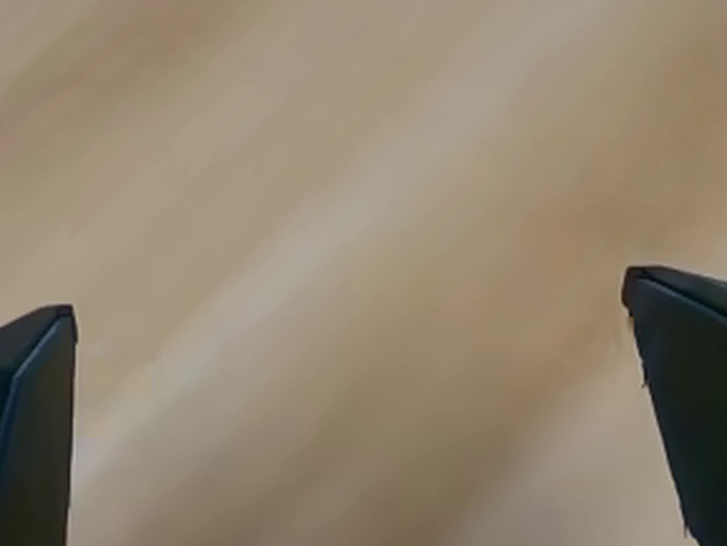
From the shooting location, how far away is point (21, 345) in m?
0.105

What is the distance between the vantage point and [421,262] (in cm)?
29.0

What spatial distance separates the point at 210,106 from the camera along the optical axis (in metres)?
0.330

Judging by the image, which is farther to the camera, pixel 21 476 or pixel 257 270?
pixel 257 270

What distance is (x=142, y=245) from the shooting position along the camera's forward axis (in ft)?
0.990

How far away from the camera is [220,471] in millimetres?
259

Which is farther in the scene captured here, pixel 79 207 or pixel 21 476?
pixel 79 207

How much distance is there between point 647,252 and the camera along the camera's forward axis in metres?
0.286

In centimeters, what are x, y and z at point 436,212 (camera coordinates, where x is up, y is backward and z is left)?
(1.8, -29.9, -2.1)

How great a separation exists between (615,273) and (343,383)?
81 millimetres

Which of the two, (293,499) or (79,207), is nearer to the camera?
(293,499)

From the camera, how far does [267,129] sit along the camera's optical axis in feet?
1.060

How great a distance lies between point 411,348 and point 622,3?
0.145 m

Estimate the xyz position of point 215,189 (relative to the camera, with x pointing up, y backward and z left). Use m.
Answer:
(0.026, -0.311, 0.047)

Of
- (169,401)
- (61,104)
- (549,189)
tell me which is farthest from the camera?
(61,104)

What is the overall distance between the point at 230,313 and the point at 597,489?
0.109 metres

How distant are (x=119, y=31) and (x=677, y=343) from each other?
0.930 ft

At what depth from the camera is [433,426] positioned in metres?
0.262

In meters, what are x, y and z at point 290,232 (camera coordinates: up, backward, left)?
(0.012, -0.300, 0.022)

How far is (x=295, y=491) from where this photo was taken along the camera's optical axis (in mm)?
254

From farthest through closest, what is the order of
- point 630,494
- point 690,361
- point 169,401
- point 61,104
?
point 61,104 > point 169,401 > point 630,494 > point 690,361

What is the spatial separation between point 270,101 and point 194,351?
95 mm

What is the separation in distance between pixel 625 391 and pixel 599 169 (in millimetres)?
72
